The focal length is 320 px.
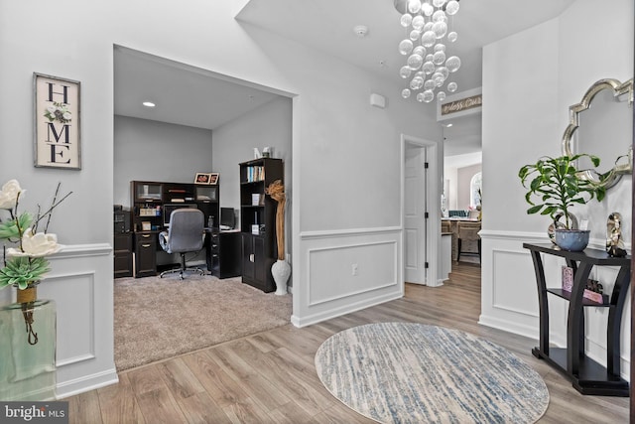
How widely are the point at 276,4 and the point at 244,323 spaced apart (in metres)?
2.89

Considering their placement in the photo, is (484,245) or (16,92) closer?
(16,92)

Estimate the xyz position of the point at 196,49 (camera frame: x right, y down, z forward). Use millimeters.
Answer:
(-947, -1279, 2494)

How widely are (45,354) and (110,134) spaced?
1.35 meters

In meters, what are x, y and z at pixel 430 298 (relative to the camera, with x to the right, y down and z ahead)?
(1.45, 1.11, 4.09)

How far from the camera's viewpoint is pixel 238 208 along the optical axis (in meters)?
5.75

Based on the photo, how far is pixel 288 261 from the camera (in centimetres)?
441

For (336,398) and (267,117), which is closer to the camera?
(336,398)

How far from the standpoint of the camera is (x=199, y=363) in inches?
93.4

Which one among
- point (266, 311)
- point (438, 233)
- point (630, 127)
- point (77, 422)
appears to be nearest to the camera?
point (77, 422)

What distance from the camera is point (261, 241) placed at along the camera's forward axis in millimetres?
4504

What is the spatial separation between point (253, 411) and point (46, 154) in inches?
76.7

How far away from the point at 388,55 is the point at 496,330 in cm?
299

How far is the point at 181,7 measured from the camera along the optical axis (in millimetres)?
2414

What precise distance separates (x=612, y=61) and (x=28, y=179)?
392cm

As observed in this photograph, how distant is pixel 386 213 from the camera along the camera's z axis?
13.1 ft

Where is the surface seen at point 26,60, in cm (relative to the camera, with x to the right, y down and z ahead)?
(-170, -88, 185)

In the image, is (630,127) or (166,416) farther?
(630,127)

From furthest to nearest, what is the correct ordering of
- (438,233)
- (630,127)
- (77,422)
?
(438,233) > (630,127) > (77,422)

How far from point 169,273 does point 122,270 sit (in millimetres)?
705

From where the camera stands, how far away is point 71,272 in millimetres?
1989

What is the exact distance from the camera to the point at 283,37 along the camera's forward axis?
3037mm

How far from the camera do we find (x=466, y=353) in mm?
2475
